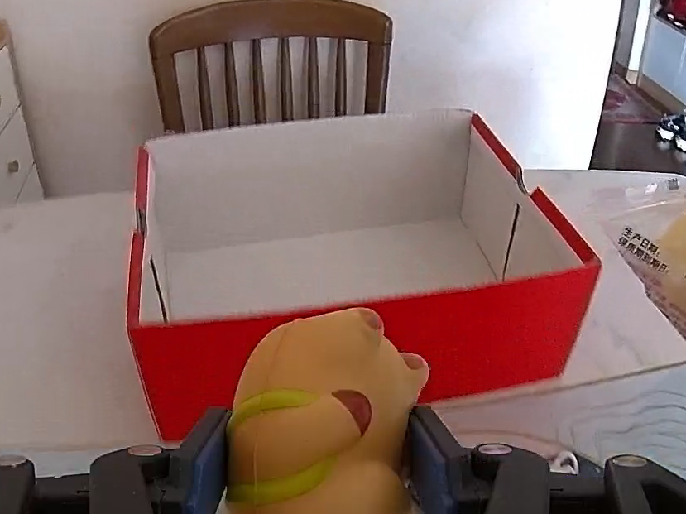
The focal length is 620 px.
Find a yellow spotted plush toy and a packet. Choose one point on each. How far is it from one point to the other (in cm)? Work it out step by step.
Yellow spotted plush toy: at (325, 425), depth ~ 12.2 cm
Packet: at (677, 255), depth ~ 18.0 cm
Gap in the image plane ~ 12.2 cm
Depth gap = 18.0 - 12.2 = 5.8 cm
Distance = sqrt(gap in the image plane**2 + depth gap**2) = sqrt(12.2**2 + 5.8**2) = 13.5 cm
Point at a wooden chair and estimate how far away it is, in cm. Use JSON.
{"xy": [275, 21], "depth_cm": 109.1}
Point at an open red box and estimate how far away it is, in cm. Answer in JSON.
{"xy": [477, 331], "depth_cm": 36.0}
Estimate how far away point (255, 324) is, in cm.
32.0
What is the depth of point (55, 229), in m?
0.564
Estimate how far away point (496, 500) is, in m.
0.085
